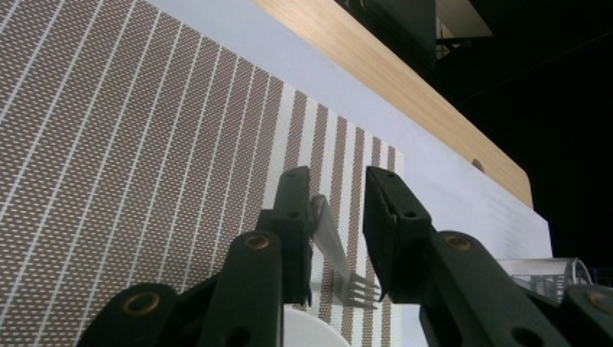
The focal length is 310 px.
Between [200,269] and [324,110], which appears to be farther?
[324,110]

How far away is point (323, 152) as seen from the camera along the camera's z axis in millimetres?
244

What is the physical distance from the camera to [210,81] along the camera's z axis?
0.634ft

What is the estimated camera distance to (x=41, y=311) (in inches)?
4.89

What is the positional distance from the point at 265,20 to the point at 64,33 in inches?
5.08

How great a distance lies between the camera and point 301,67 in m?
0.248

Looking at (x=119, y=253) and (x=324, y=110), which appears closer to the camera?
(x=119, y=253)

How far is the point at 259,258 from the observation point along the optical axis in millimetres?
65

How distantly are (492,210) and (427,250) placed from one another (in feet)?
1.455

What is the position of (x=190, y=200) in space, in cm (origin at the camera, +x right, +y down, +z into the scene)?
(-6.4, 1.4, 17.1)

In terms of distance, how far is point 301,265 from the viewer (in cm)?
7.8

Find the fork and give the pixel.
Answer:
(331, 233)

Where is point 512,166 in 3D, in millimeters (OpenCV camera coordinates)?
(402, -14, 608)

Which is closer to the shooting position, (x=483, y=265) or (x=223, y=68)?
(x=483, y=265)

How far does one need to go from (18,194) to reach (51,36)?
0.244 ft

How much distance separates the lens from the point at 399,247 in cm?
7.8

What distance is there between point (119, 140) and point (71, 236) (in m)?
0.048

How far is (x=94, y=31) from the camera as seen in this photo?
0.157 meters
